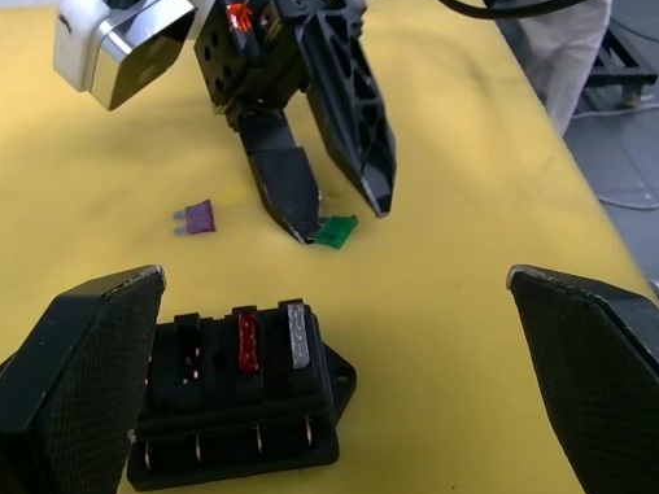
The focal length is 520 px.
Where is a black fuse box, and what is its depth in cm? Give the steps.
Location: (245, 392)
Edge pixels: (226, 317), (248, 474)
Apparent span = √((248 − 226)² + (474 − 317)²) = 159 px
Physical span ≈ 4.6 cm
Depth = focal length × physical span ÷ apparent span = 520 × 4.6 ÷ 159 = 15.0 cm
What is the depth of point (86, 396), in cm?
6.7
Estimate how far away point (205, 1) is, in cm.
20.6
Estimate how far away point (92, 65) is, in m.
0.186
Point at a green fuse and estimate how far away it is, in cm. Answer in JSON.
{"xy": [337, 228], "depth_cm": 21.8}
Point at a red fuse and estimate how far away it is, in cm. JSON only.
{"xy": [249, 364], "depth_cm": 14.3}
